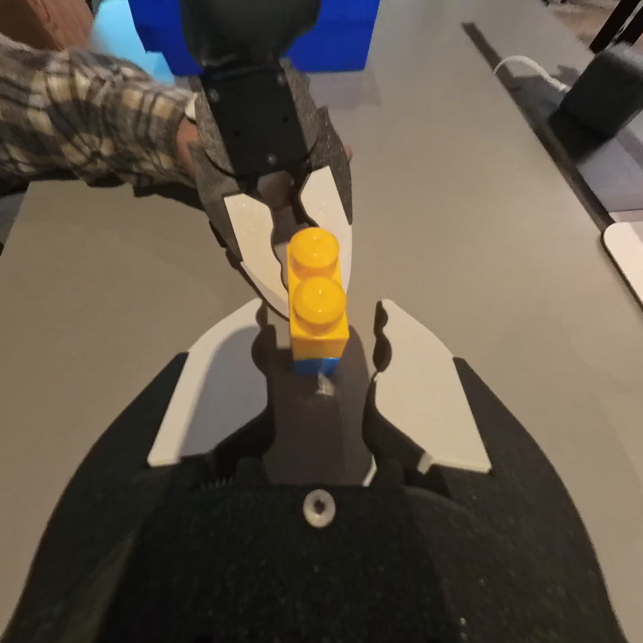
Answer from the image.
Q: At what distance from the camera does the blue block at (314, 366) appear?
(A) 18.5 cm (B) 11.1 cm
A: A
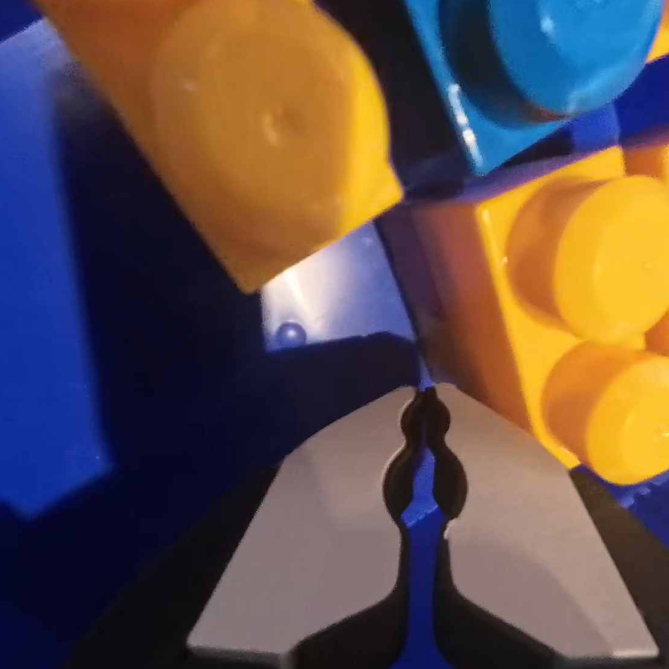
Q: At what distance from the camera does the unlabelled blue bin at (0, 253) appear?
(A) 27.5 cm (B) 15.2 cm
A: B
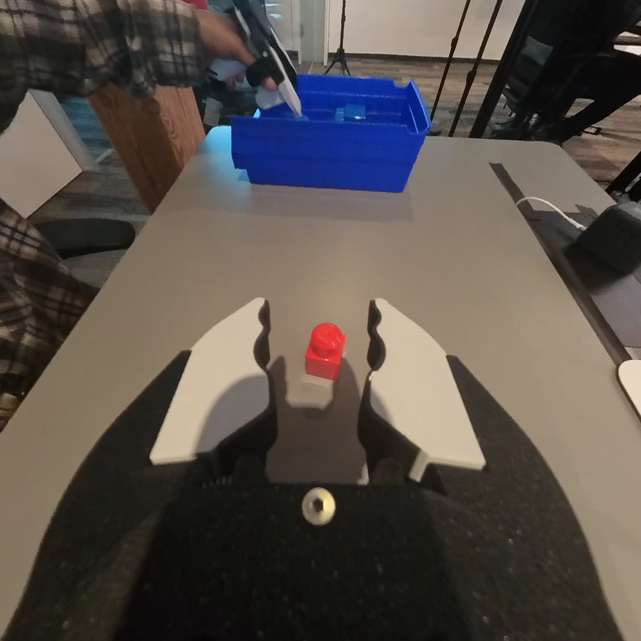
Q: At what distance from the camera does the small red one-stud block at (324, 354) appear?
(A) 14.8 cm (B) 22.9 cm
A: B
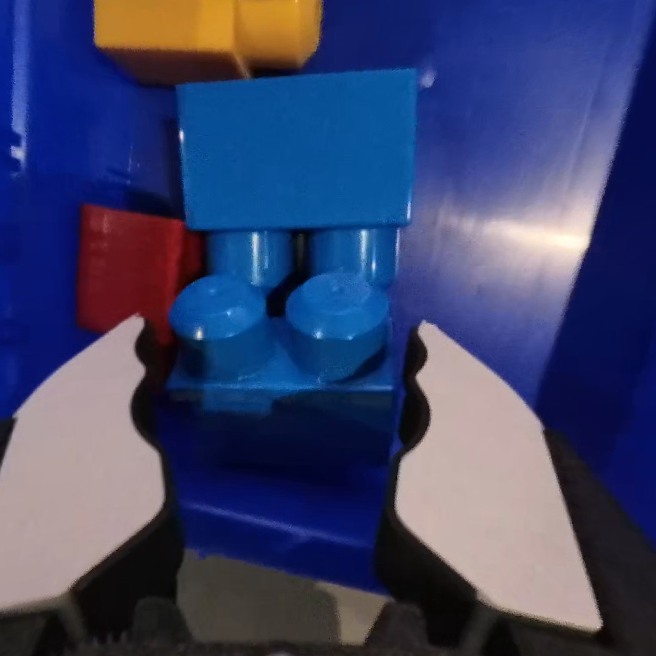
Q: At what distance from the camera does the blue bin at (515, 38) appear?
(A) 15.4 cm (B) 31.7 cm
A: A
